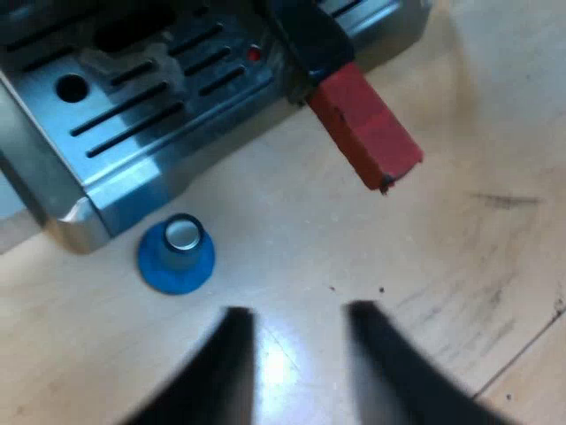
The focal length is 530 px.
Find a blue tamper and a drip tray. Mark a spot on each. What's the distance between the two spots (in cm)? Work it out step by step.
Blue tamper: pixel (177, 255), depth ≈ 30.1 cm
Drip tray: pixel (133, 133), depth ≈ 32.3 cm
Gap in the image plane ≈ 7.8 cm
Depth gap = 32.3 − 30.1 = 2.2 cm
Total distance = √(gap in the image plane² + depth gap²) = √(7.8² + 2.2²) = 8.1 cm
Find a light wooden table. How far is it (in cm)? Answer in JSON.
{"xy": [460, 266], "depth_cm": 42.0}
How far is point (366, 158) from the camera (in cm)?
20.3
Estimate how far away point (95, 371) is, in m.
0.335
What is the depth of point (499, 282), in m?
0.424
